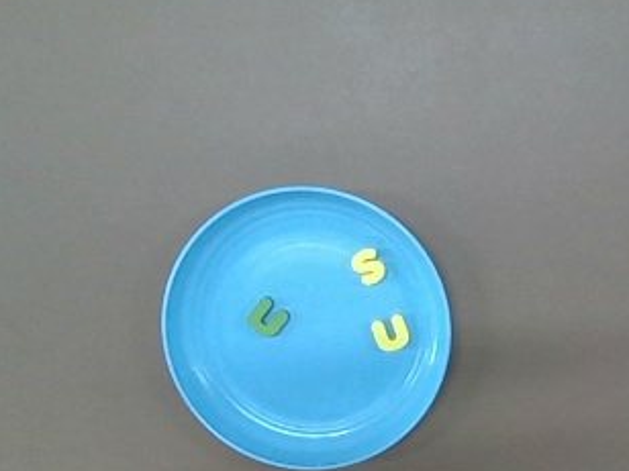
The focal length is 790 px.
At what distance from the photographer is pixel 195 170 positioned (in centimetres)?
57.0

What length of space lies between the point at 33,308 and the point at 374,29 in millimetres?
310

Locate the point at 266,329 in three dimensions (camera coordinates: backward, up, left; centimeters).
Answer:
(-56.2, -6.7, 3.3)

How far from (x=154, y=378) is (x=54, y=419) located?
83 millimetres

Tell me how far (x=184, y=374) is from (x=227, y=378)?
30 mm

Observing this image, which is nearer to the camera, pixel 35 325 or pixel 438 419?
pixel 438 419

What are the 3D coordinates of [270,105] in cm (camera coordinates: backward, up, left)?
(-55.9, 8.6, 2.8)

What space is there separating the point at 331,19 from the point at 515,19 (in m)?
0.121

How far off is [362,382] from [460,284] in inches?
3.85

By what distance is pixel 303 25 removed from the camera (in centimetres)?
55.2

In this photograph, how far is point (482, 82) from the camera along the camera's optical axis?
21.09 inches

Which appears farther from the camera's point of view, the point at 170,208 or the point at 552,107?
the point at 170,208

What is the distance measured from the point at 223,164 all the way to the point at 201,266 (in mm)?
72

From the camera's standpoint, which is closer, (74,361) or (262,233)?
(262,233)

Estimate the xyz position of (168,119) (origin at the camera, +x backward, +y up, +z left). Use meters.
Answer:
(-0.570, 0.077, 0.097)

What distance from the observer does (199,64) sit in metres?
0.564

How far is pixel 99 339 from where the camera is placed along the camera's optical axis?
1.937ft

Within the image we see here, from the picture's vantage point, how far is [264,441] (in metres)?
0.560

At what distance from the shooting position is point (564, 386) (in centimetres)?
54.1

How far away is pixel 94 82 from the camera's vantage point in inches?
22.68

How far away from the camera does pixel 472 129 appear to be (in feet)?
1.768
